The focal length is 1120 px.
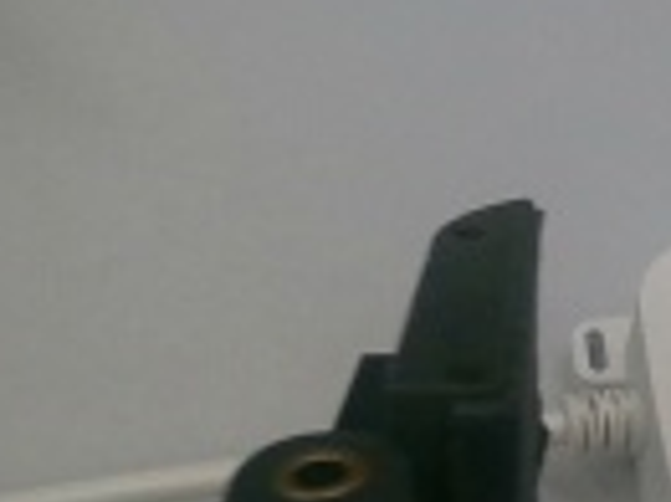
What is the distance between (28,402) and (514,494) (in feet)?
0.648

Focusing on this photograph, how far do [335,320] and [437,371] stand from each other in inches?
7.17

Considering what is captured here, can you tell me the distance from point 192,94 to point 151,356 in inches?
3.30

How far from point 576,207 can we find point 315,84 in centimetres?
8.3

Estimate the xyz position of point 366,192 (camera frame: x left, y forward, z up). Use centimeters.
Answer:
(-0.9, 28.5, 1.5)

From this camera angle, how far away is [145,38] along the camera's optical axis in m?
0.331

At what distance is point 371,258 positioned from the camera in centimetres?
27.2

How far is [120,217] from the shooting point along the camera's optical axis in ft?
0.949

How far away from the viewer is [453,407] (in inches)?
3.04

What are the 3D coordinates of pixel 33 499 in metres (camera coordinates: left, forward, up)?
(0.056, 0.226, -0.047)

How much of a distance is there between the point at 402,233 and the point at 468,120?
42mm

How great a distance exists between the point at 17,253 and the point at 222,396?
68mm

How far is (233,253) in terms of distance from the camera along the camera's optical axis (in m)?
0.278

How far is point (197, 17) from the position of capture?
334 mm

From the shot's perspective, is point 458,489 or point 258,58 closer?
point 458,489

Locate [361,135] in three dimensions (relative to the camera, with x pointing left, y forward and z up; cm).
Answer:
(-0.8, 29.8, 3.1)

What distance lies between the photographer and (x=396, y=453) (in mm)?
77

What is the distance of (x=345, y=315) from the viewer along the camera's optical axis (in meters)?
0.263

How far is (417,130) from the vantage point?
296 mm
